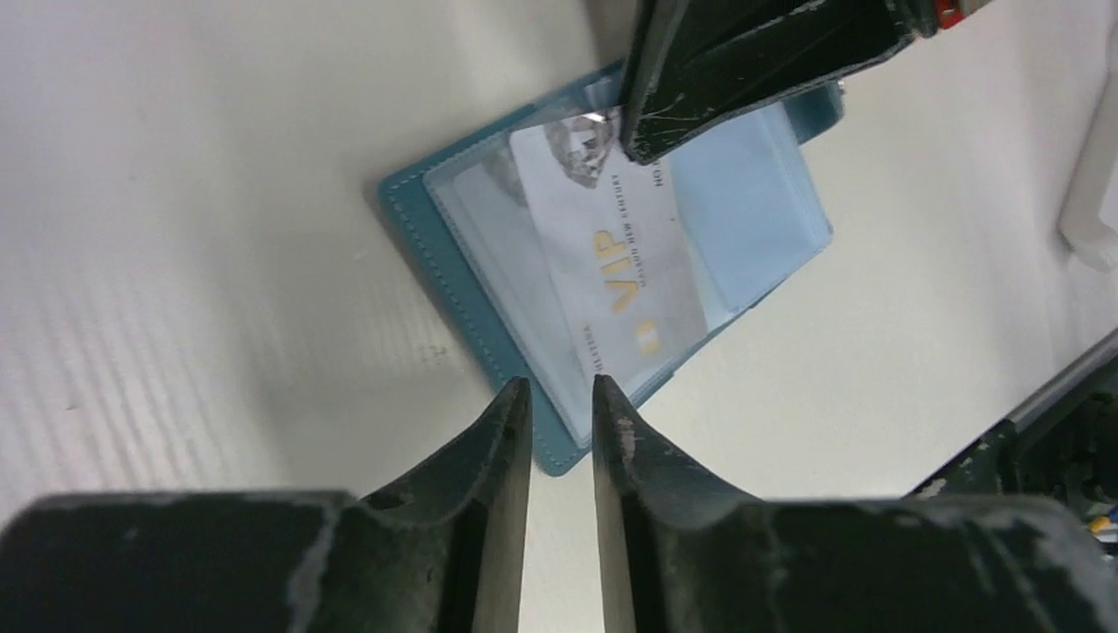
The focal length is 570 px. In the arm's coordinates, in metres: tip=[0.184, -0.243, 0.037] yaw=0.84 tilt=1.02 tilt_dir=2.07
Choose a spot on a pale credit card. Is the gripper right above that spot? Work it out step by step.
Pale credit card: pixel (603, 210)
Spot straight below the gripper: (512, 382)
Gap right in the image: about 0.027 m
Gap up in the image: about 0.055 m
Image right, in the arm's axes = (cos(yaw), sin(yaw)) = (cos(0.84), sin(0.84)) = (0.667, 0.745)
Image up, in the arm's axes = (-sin(yaw), cos(yaw)) = (-0.745, 0.667)
Move = gap right * image right + gap up * image up = 0.027 * (0.667, 0.745) + 0.055 * (-0.745, 0.667) = (-0.023, 0.057) m
Target = tip + move = (0.184, -0.243) + (-0.023, 0.057) = (0.161, -0.186) m
Distance to move = sqrt((-0.023)^2 + 0.057^2) = 0.061 m
Lined up (within 0.02 m)? 0.061 >= 0.02, so no
